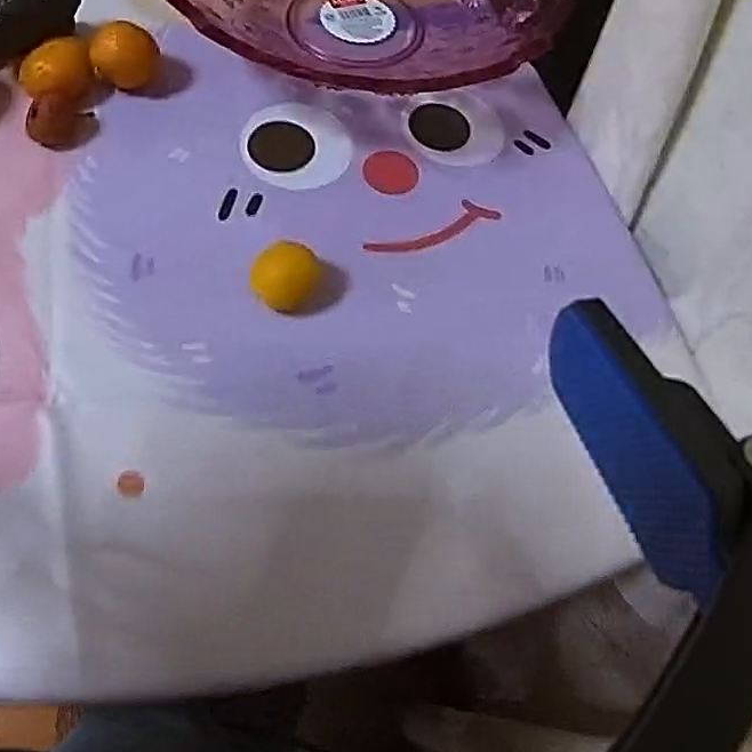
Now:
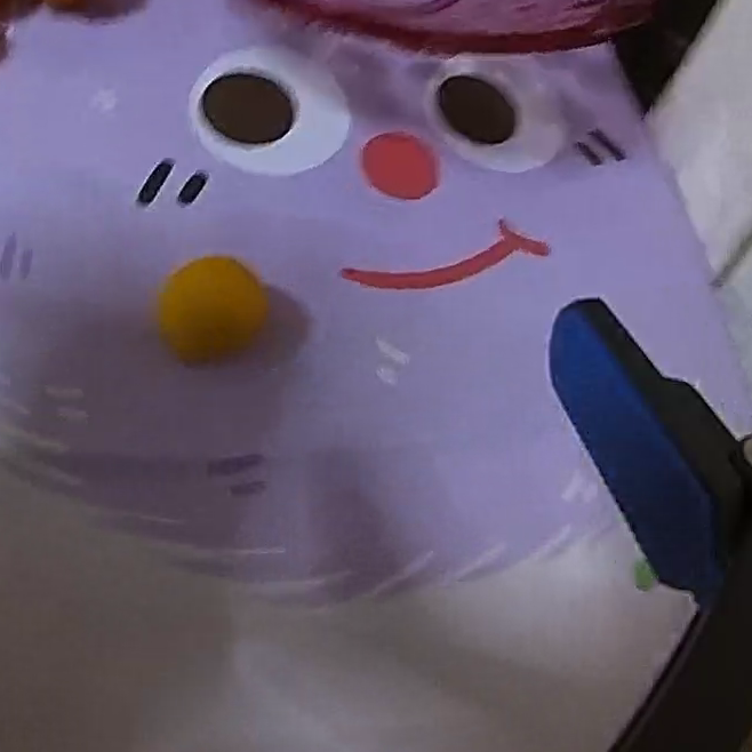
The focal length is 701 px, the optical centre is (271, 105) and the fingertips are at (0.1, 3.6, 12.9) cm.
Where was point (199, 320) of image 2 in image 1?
[278, 285]
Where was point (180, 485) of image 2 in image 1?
[283, 392]
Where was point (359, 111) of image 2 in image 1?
[357, 138]
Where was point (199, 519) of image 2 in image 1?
[300, 413]
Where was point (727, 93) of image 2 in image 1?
[612, 93]
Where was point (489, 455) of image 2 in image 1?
[481, 347]
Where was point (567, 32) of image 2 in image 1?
[497, 65]
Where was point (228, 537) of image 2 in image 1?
[320, 422]
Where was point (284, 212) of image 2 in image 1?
[317, 212]
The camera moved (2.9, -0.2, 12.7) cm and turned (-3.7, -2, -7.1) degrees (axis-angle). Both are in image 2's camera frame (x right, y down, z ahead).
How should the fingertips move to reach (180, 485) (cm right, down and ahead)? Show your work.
In image 1: (283, 392)
Lens distortion: too large to triangulate
Depth ~ 19.5 cm
Right of the camera ~ -2.9 cm
Down from the camera ~ 11.9 cm
Offset = (right, down, depth) - fingertips = (-2.9, 11.9, 19.5) - (0.1, 3.6, 12.9) = (-3.0, 8.3, 6.6) cm
Between the fingers? no
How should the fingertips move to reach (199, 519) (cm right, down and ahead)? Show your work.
In image 1: (300, 413)
Lens distortion: too large to triangulate
Depth ~ 18.8 cm
Right of the camera ~ -2.2 cm
Down from the camera ~ 12.8 cm
Offset = (right, down, depth) - fingertips = (-2.2, 12.8, 18.8) - (0.1, 3.6, 12.9) = (-2.3, 9.2, 5.9) cm
Between the fingers? no
